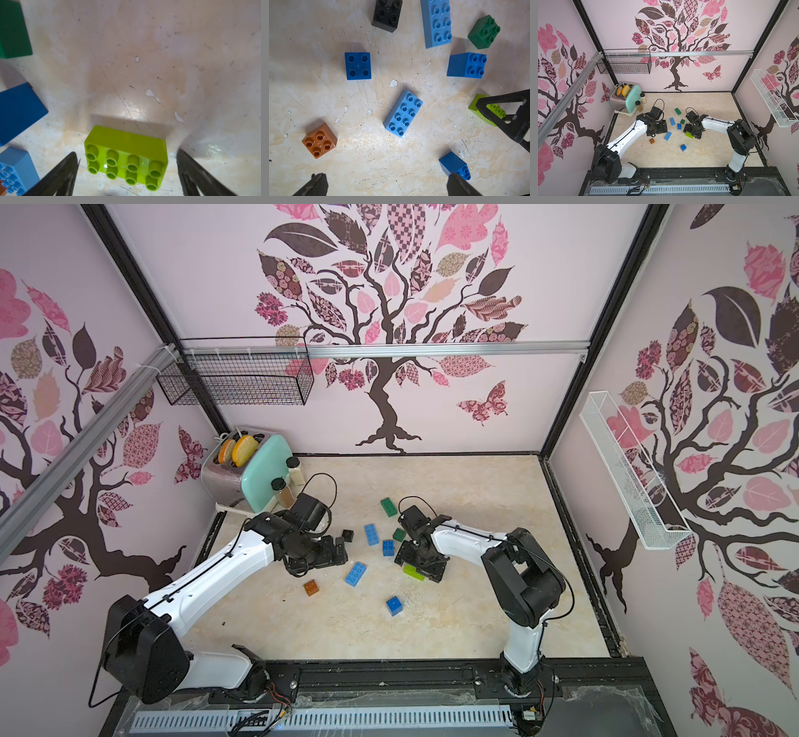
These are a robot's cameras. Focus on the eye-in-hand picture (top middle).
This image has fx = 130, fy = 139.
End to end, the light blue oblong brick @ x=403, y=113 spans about 6.2cm.
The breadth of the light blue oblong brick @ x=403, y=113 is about 3.5cm.
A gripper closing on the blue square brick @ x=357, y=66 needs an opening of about 3.1cm.
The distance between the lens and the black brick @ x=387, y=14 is 15.8cm.
